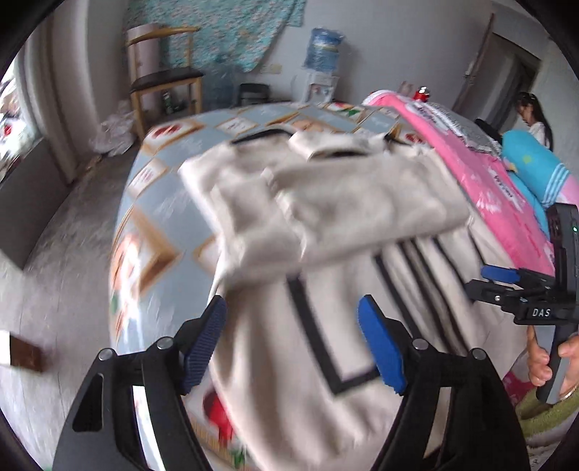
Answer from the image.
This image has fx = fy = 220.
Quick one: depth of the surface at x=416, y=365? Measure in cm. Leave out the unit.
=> 6.3
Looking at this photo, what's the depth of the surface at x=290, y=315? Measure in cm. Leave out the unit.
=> 19.0
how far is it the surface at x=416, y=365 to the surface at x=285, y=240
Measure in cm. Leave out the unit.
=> 16.4
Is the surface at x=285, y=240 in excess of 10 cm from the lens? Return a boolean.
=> True
